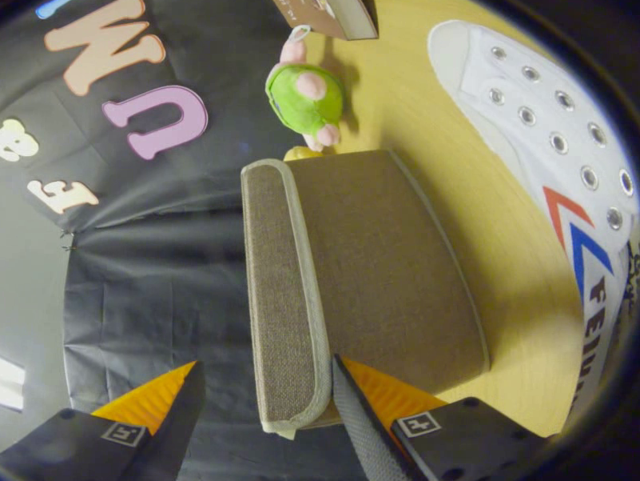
[INFO] distance camera to point (139, 146): 70.7 cm
[INFO] depth reading for point (327, 358): 13.5 cm
[INFO] distance point (283, 454) to point (139, 146): 134.7 cm
[INFO] depth to point (264, 81): 61.8 cm
